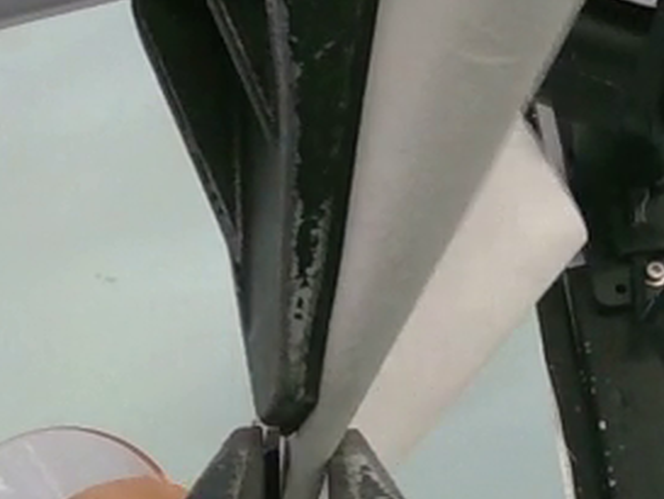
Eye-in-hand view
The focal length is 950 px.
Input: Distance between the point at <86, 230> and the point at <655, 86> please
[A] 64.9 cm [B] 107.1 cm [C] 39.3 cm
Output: [C]
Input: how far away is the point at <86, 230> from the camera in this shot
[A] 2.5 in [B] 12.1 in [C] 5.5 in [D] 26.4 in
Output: [D]
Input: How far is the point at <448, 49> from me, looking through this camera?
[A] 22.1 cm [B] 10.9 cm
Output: [B]
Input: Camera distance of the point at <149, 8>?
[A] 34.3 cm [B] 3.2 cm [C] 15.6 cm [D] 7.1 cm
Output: [C]
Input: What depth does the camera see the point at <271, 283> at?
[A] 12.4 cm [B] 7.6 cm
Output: [A]
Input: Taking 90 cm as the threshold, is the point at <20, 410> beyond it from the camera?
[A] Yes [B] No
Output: [B]
